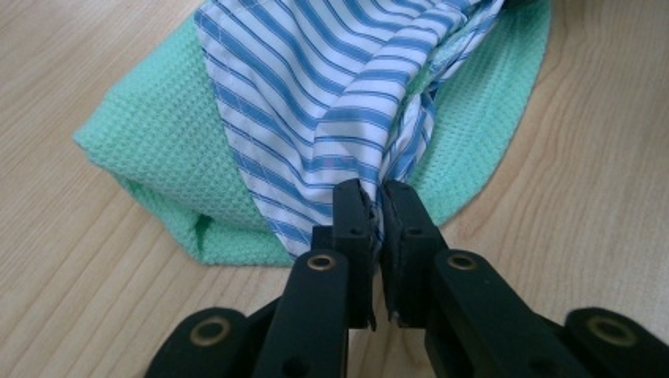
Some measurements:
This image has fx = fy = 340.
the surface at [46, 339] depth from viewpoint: 4.8 in
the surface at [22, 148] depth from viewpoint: 6.2 in
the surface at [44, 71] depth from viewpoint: 6.9 in
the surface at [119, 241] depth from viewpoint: 5.2 in
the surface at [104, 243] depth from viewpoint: 5.3 in
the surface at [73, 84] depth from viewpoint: 6.7 in
